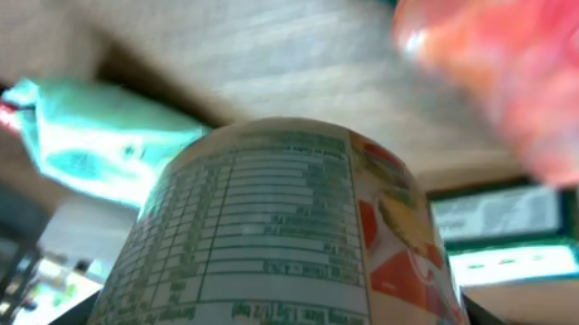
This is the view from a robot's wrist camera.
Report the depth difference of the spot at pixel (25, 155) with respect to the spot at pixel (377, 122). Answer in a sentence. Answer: The camera's distance to the spot at pixel (25, 155) is greater than its distance to the spot at pixel (377, 122) by 13.8 cm.
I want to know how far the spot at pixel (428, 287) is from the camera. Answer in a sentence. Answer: The spot at pixel (428, 287) has a depth from the camera of 6.6 cm.
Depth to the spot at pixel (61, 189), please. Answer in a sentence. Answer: Looking through the camera, the spot at pixel (61, 189) is about 33.0 cm away.
